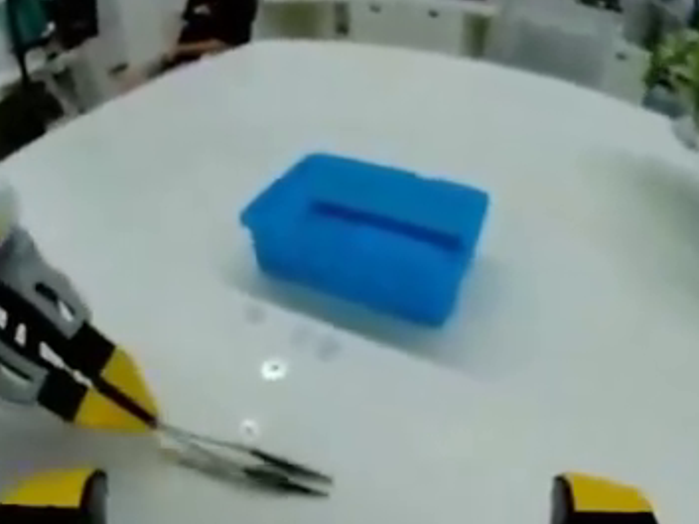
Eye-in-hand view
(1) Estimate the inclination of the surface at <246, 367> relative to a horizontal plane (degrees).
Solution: 0°.
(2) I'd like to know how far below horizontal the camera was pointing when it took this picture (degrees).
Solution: 41°.
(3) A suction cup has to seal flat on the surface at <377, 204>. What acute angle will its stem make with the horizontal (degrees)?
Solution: 13°.
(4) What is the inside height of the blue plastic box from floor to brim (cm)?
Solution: 5.0 centimeters.
